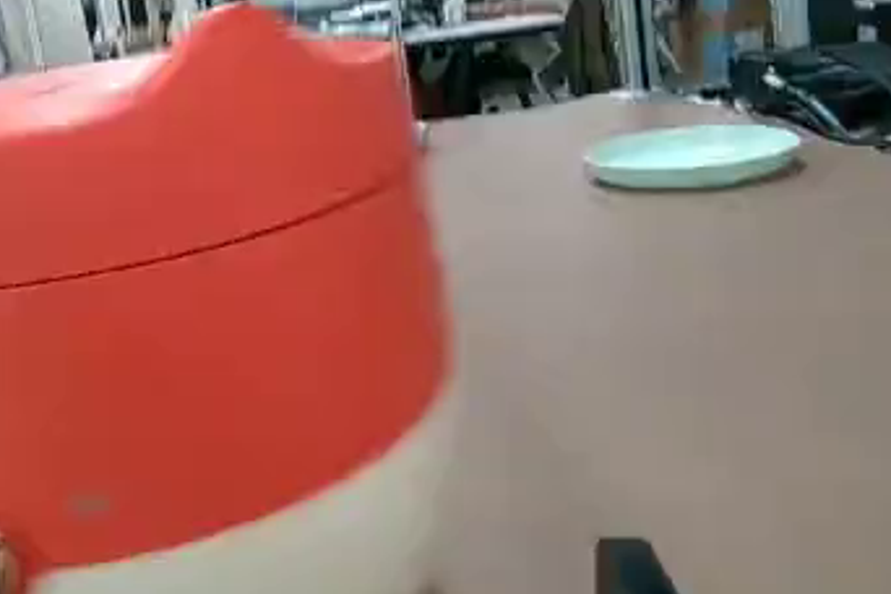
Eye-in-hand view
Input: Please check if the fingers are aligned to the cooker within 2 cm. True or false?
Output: false
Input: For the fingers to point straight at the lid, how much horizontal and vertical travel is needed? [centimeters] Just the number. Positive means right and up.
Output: -4.7, 5.6
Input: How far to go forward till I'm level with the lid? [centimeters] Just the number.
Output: 4.1
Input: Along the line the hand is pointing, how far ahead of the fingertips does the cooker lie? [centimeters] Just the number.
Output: 4.5
